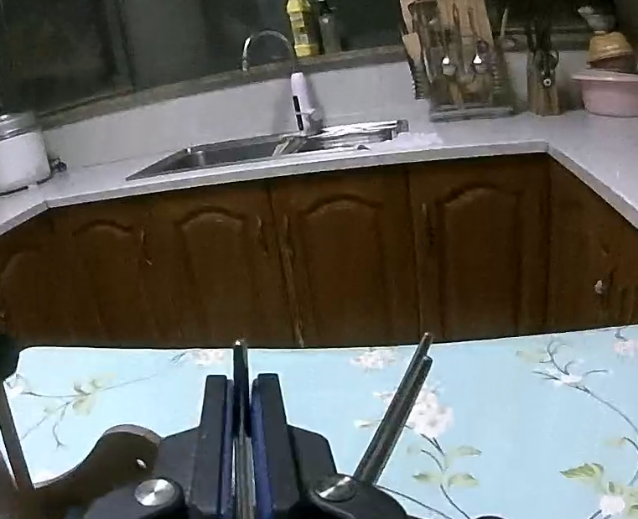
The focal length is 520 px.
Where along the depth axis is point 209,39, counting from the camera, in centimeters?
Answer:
Approximately 185.7cm.
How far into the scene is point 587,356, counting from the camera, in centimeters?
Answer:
Point 587,356 sits about 45.3cm away.
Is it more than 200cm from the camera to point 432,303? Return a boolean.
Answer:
false
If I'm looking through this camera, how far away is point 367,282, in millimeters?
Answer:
Point 367,282 sits about 1366mm away.
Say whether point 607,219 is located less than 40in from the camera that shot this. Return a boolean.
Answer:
true
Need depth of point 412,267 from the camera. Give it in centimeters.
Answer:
133.1cm or so.
